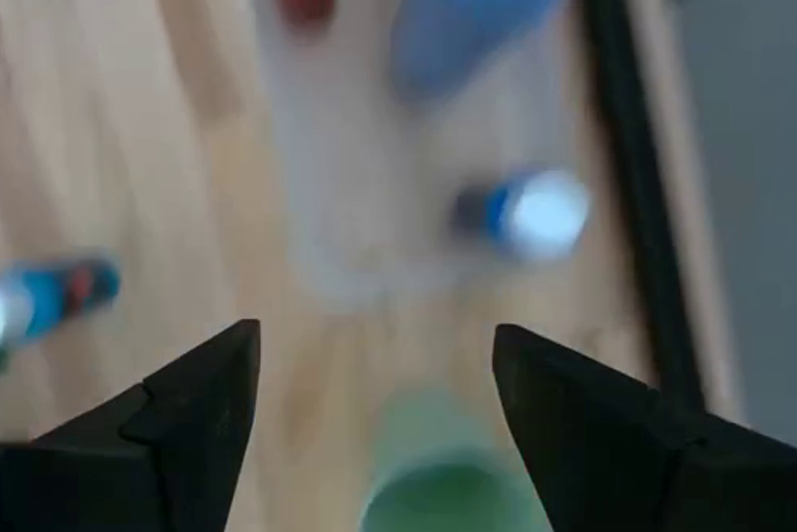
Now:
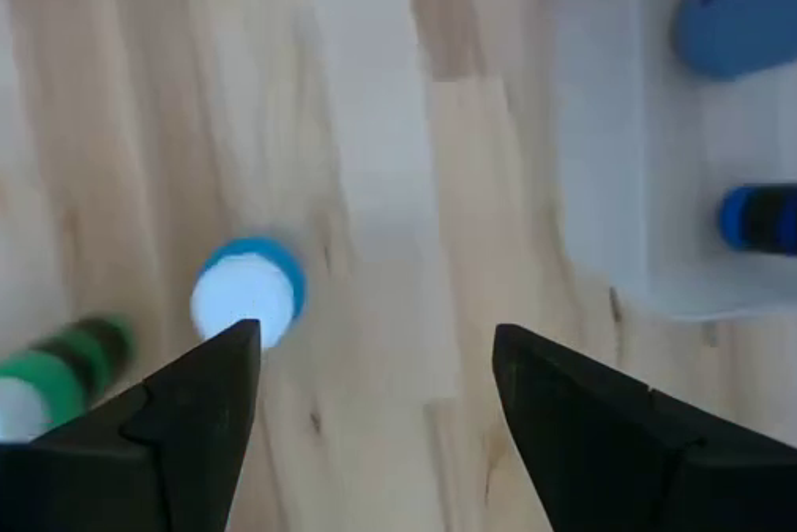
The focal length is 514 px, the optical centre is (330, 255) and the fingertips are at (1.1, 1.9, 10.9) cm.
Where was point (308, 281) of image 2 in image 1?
[120, 285]
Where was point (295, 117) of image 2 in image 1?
[100, 167]
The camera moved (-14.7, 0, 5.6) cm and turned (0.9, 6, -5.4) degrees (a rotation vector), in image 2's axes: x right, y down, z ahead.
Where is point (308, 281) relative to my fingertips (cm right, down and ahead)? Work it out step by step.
Match in image 1: (120, 285)
Lens distortion: small
Corrected for the turn = (120, 285) rotated by (-0.9, -6, 5.4) degrees = (52, 271)
Disparity in x = 52 - 308 = -256 px
Pixels from centre = 52 - 330 = -278 px
Depth = (focal length · move right - pixels from centre · move ahead) / disparity = (514 · (-14.7) - (-278) · 5.6) / (-256) = (-7555.8 - (-1556.8)) / (-256) = -5999 / (-256) = 23.4 cm
Right of the camera = (x - centre x) · depth / focal length = (308 - 330) · 23.4 / 514 = -1.0 cm
Down from the camera = (y - centre y) · depth / focal length = (281 - 255) · 23.4 / 514 = 1.2 cm
From the fingertips = (right, down, depth) - fingertips = (-1.0, 1.2, 23.4) - (1.1, 1.9, 10.9) = (-2.1, -0.7, 12.5) cm
Between the fingers? no
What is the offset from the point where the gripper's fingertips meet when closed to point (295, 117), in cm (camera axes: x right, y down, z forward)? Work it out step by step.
Match in image 1: (100, 167)
Lens distortion: small
Corrected for the turn = (100, 167) rotated by (-0.9, -6, 5.4) degrees = (43, 146)
Disparity in x = 43 - 295 = -252 px
Pixels from centre = 43 - 330 = -287 px
Depth = (focal length · move right - pixels from centre · move ahead) / disparity = (514 · (-14.7) - (-287) · 5.6) / (-252) = (-7555.8 - (-1607.2)) / (-252) = -5948.6 / (-252) = 23.6 cm
Right of the camera = (x - centre x) · depth / focal length = (295 - 330) · 23.6 / 514 = -1.6 cm
Down from the camera = (y - centre y) · depth / focal length = (117 - 255) · 23.6 / 514 = -6.3 cm
From the fingertips = (right, down, depth) - fingertips = (-1.6, -6.3, 23.6) - (1.1, 1.9, 10.9) = (-2.7, -8.2, 12.7) cm
Between the fingers? no
